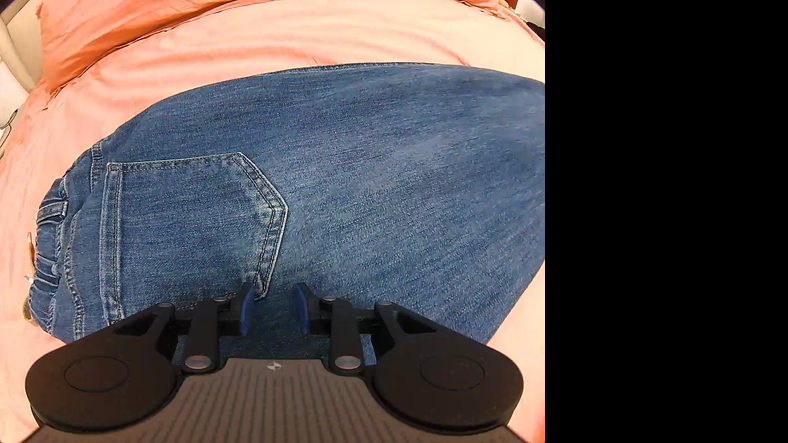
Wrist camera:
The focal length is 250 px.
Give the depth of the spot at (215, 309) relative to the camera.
Approx. 3.6 in.

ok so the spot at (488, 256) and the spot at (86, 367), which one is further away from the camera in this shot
The spot at (488, 256).

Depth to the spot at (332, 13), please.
Approx. 12.4 in.

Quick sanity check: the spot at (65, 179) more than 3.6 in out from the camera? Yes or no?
Yes.

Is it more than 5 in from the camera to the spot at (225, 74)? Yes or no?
Yes.

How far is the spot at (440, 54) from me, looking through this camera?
Approx. 9.6 in.

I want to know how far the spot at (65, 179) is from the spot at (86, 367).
Approx. 8.7 in.

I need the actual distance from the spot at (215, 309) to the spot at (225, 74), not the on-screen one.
Approx. 11.4 in.

